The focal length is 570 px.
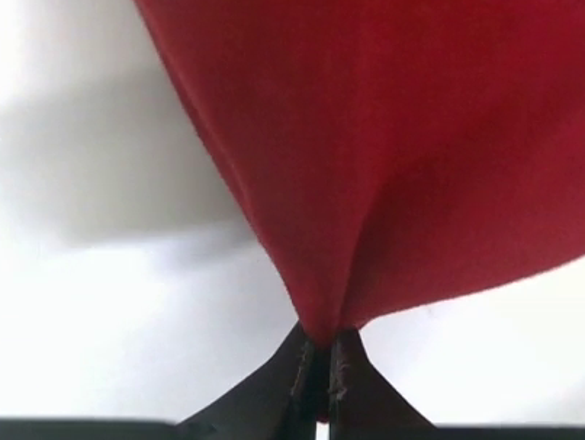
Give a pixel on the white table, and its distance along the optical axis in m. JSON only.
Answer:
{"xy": [18, 265], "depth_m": 0.158}

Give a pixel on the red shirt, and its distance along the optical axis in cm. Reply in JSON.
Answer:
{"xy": [466, 90], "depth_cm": 15.8}

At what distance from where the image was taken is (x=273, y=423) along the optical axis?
75 mm

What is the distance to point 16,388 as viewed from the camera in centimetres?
17.3

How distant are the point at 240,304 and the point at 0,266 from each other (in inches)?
2.72

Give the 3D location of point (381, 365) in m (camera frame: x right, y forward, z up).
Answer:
(0.036, 0.224, -0.058)

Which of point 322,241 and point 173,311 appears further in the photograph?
point 173,311

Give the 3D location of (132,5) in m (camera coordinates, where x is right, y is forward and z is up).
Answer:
(-0.037, 0.142, 0.051)

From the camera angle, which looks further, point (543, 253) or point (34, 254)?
point (543, 253)

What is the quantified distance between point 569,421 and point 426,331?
14.1 cm

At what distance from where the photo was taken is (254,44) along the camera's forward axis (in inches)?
5.47

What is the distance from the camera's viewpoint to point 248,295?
7.39 inches

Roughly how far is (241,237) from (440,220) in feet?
0.20

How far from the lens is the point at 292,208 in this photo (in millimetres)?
153

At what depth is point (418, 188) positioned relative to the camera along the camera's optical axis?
0.16 m

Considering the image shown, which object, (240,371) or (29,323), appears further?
(240,371)

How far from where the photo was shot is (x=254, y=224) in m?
0.15

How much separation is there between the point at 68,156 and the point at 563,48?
139 millimetres

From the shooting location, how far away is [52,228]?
157mm
